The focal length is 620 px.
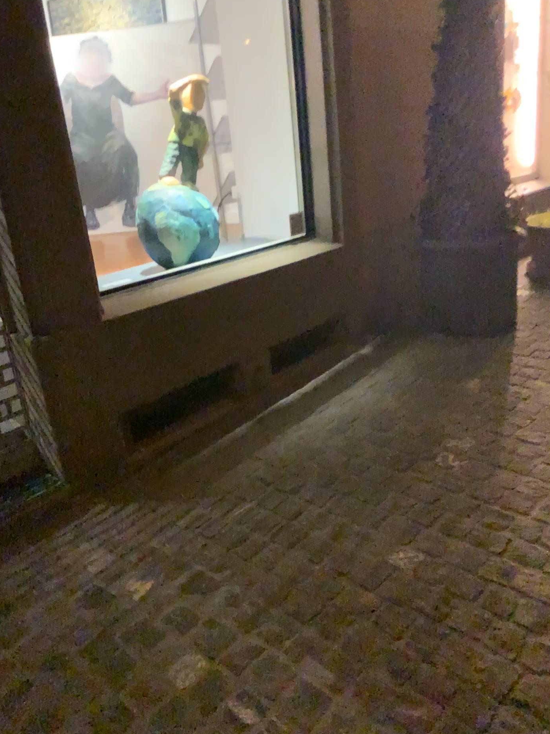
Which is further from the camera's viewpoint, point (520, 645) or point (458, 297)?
point (458, 297)

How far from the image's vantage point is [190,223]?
2.97 m

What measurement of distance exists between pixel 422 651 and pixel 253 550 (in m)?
0.62

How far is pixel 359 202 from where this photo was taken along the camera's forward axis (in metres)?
3.56

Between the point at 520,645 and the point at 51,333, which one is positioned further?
the point at 51,333

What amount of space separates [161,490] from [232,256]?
1.29 meters

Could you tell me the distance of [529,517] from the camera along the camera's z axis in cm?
200

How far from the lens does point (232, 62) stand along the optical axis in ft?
11.7

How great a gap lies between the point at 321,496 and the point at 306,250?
148cm

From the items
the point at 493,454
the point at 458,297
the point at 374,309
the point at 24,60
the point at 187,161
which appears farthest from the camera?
the point at 374,309

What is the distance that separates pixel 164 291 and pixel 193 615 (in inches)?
51.3

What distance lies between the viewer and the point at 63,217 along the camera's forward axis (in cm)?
211

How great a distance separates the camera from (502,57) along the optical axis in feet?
10.2

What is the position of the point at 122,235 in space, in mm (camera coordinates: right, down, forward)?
(-1013, -874, 4117)

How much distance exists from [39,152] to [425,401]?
185cm

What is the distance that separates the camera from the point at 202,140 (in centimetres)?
310

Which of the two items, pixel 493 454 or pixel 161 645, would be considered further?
pixel 493 454

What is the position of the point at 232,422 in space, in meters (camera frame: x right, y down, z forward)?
(-0.19, 0.25, 2.78)

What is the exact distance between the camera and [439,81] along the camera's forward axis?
316 cm

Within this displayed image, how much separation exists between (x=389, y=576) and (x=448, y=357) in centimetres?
162

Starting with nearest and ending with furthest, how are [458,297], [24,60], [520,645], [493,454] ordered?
[520,645] → [24,60] → [493,454] → [458,297]

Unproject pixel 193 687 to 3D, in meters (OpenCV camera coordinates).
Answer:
(-0.20, 0.79, 1.55)

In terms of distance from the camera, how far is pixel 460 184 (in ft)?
10.5
